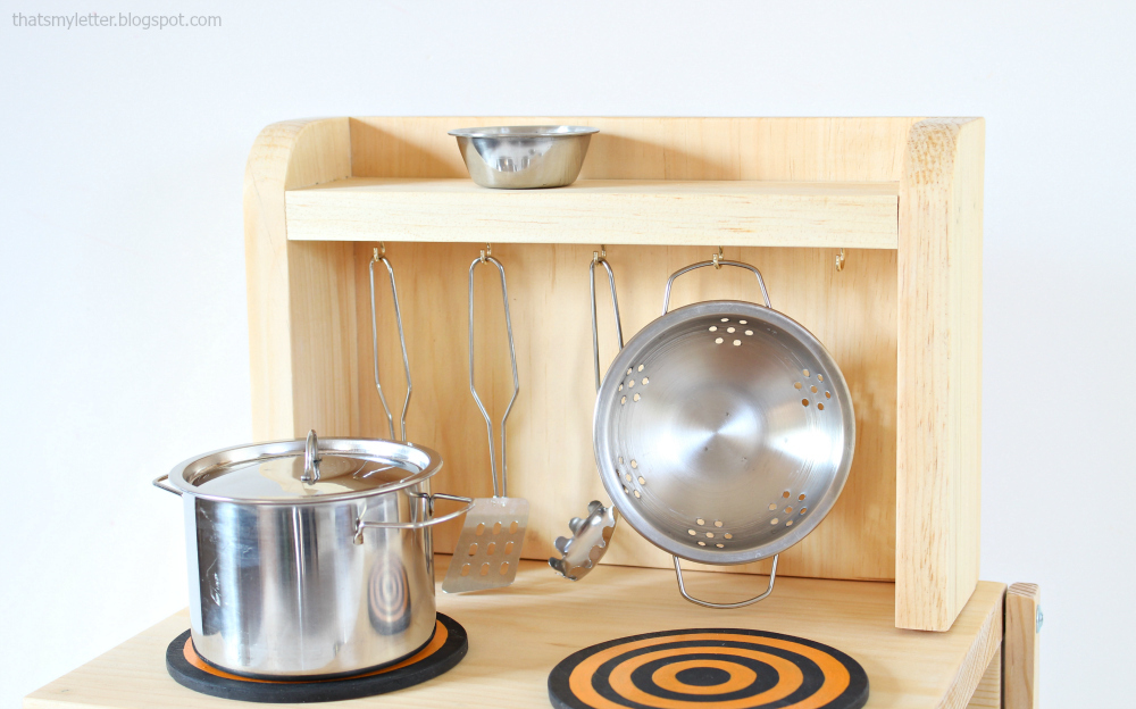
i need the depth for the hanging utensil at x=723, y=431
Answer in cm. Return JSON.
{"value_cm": 88.6}
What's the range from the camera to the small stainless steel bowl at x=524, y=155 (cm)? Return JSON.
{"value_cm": 84.6}
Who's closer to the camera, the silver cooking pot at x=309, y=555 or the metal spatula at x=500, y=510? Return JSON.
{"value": "silver cooking pot"}
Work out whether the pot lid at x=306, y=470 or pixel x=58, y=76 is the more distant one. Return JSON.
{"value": "pixel x=58, y=76"}
